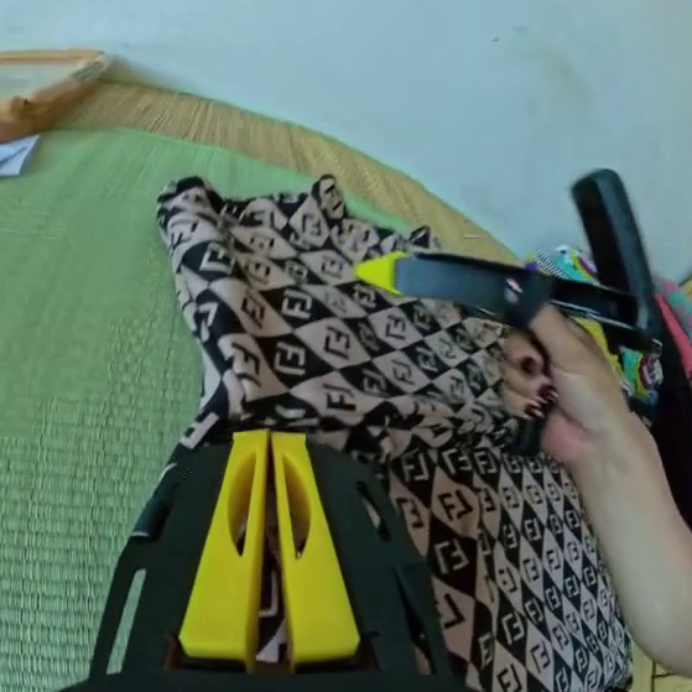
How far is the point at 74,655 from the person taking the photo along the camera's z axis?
3.44 inches

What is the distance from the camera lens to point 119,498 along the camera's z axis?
0.16m

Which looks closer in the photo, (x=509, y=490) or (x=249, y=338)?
(x=249, y=338)

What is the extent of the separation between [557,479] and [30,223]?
727mm

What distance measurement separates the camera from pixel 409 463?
29.2 cm

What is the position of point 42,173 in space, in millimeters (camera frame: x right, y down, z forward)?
(-343, -246, 302)

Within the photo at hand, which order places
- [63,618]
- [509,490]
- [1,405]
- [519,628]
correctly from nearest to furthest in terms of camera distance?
[63,618] < [1,405] < [519,628] < [509,490]

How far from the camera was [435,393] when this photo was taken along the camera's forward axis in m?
0.34

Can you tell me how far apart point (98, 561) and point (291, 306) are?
24.2cm

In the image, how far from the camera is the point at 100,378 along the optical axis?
0.20 metres

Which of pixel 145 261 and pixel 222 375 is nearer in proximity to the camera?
pixel 222 375

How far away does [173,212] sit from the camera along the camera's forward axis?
0.29 metres

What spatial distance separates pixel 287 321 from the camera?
0.28 metres

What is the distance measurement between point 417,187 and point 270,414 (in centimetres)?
93.2

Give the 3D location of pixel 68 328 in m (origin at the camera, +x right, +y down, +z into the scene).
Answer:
(-0.203, -0.027, 0.209)

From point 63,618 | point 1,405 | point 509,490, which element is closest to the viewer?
point 63,618

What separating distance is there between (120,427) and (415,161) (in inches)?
40.02

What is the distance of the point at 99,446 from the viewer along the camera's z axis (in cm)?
17.1

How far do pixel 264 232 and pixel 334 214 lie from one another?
5.30 inches

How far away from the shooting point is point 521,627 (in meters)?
0.23

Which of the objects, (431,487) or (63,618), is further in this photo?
(431,487)

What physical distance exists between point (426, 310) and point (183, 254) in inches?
11.51

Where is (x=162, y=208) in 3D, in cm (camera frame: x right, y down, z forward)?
(-16.9, -14.5, 30.4)
